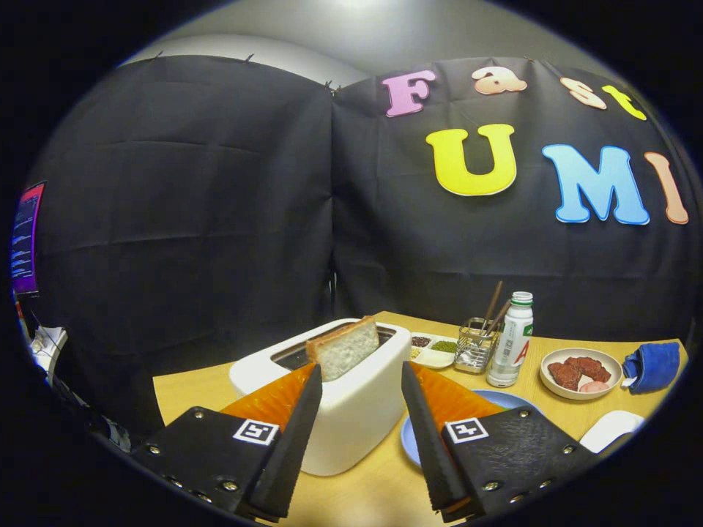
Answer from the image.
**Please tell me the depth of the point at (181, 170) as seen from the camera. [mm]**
542mm

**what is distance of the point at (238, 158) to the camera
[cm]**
68.5cm

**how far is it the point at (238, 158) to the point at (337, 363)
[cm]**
82.0cm

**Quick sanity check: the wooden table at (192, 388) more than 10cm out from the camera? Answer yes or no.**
Yes

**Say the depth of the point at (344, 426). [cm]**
15.5cm

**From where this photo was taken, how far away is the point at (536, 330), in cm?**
51.8cm

